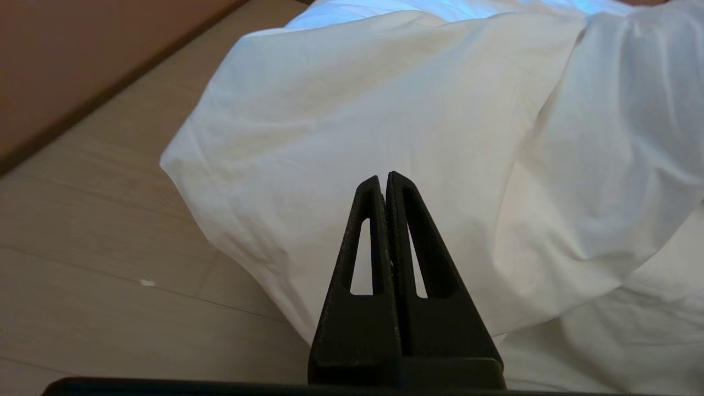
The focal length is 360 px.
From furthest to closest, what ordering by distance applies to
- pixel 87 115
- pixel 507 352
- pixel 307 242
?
pixel 87 115 > pixel 507 352 > pixel 307 242

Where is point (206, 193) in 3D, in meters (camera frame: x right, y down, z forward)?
(-0.141, -0.008, 0.342)

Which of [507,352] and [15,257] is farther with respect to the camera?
[15,257]

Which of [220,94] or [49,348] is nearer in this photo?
[220,94]

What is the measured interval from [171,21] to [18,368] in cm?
123.7

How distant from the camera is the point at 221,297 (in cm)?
79.8

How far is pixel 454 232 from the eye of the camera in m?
0.30

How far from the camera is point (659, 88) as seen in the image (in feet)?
1.09

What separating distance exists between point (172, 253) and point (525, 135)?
792 mm

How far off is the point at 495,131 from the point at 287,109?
192mm

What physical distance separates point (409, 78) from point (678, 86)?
246 millimetres

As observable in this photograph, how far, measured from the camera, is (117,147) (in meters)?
1.02

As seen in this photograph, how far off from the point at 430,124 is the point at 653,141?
0.712 feet

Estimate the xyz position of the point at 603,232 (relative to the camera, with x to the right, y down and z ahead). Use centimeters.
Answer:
(24.2, 2.9, 34.5)

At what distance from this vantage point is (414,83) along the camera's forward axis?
32.6 cm

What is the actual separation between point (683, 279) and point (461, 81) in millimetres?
338

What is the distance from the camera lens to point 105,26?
3.436ft

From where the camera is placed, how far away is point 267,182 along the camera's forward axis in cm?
32.8

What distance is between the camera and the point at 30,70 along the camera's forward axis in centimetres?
85.6

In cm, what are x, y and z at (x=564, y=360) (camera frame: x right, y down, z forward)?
(28.8, 21.7, 48.6)

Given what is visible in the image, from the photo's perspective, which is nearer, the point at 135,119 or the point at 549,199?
the point at 549,199

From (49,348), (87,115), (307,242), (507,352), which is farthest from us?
(87,115)

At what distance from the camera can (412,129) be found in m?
0.31
